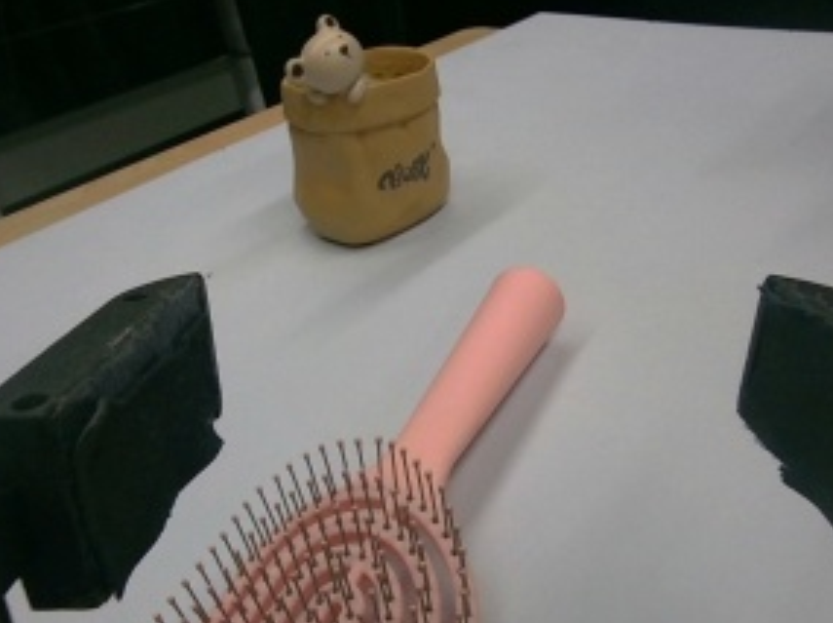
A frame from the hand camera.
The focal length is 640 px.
### If the picture were flipped upside down, would the tan sack-shaped cup be below the pink plastic paddle hairbrush?
Yes

### Scanning this photo from top to bottom, which do you reach first, the tan sack-shaped cup or the pink plastic paddle hairbrush?
The tan sack-shaped cup

